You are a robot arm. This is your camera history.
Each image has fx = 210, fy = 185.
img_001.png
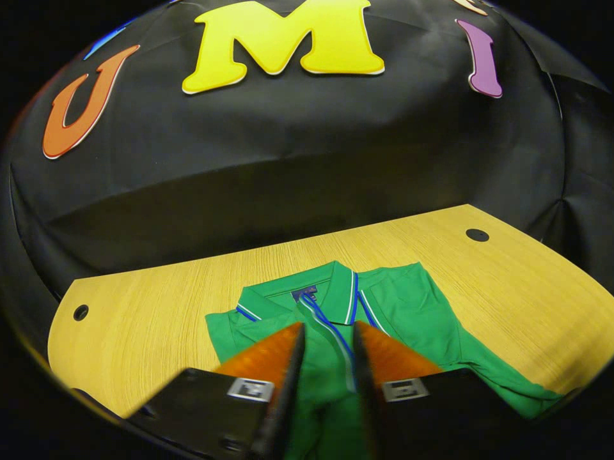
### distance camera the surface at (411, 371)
6.6 cm, roughly.

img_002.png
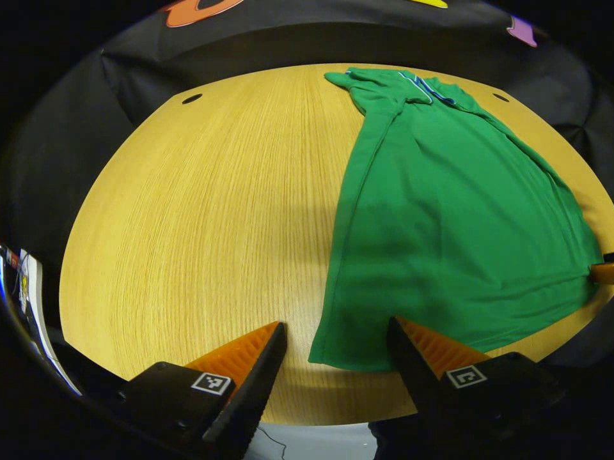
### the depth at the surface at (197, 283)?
About 14.1 cm.

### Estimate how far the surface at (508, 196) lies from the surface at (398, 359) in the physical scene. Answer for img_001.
About 59.5 cm apart.

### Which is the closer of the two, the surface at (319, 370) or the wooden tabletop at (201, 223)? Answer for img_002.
That's the surface at (319, 370).

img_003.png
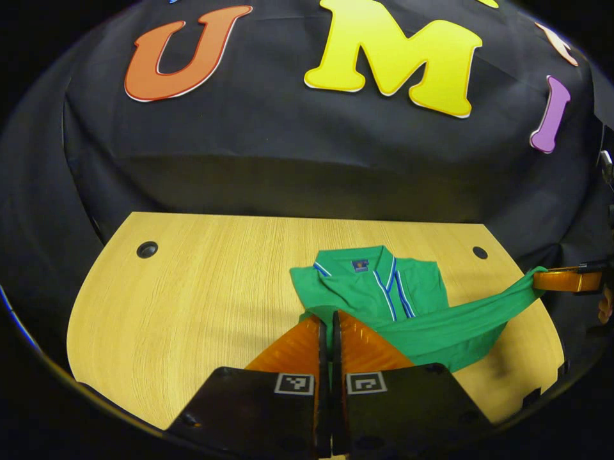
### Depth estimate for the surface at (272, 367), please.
7.3 cm.

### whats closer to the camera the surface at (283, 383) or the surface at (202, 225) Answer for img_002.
The surface at (283, 383) sits closer.

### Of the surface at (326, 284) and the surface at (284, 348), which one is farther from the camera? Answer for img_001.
The surface at (326, 284) is the more distant one.

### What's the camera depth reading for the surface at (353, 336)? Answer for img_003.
Depth: 10.1 cm.

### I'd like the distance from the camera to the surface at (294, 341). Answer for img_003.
Estimated at 9.8 cm.

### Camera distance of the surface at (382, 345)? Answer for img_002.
Its depth is about 11.2 cm.

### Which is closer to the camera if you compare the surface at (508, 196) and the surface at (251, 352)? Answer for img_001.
It's the surface at (251, 352).

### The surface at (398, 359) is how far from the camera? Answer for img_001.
Looks like 7.9 cm.

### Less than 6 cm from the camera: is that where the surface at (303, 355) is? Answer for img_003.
no

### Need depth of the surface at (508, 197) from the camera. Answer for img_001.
Its depth is about 34.8 cm.

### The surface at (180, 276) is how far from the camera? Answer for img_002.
Looks like 14.4 cm.

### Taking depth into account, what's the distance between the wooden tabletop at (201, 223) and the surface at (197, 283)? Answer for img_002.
Around 5.8 cm.

